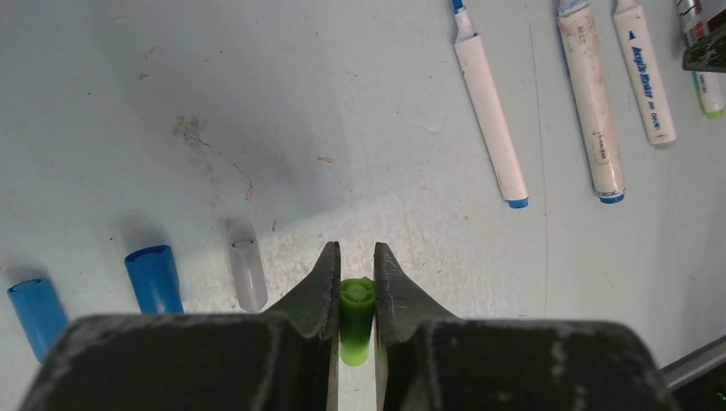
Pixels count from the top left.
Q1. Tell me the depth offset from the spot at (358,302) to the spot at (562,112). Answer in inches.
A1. 3.6 inches

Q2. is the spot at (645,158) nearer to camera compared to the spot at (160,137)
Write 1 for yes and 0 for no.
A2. 0

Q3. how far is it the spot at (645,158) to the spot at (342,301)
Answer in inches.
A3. 9.1 inches

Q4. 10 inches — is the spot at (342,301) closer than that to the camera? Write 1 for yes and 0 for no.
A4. 1

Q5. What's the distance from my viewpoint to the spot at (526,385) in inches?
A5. 1.2 inches

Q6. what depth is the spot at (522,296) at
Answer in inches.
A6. 9.0 inches

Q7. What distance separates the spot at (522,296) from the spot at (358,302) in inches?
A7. 6.2 inches

